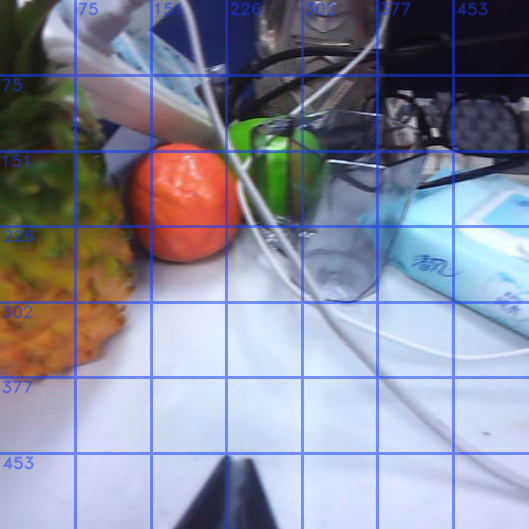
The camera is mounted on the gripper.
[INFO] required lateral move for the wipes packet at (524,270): right
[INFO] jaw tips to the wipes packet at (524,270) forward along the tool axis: 8 inches
